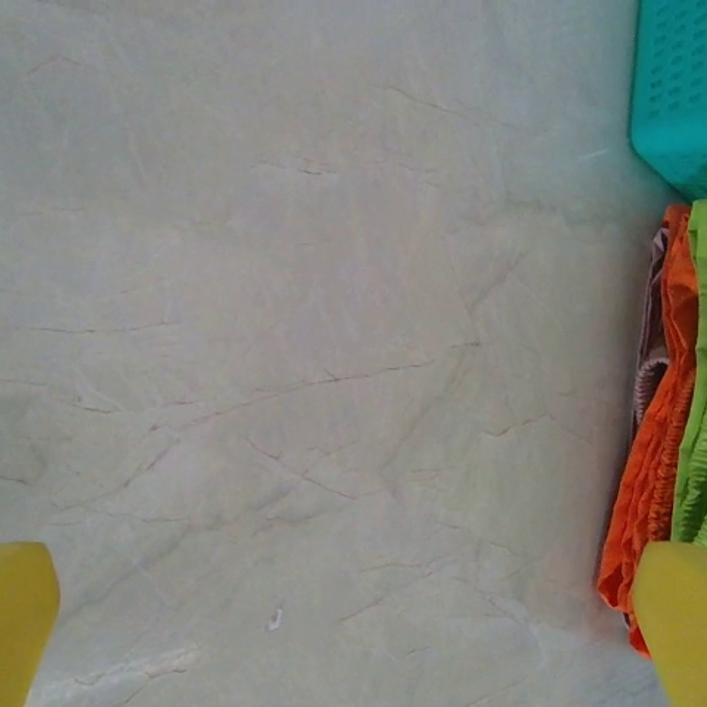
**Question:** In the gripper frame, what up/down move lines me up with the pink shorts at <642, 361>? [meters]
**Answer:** Down by 0.114 metres

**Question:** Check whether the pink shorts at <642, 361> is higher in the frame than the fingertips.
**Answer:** Yes

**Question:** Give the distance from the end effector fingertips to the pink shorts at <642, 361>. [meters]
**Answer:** Approximately 0.392 metres

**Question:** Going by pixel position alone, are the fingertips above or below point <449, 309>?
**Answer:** Below

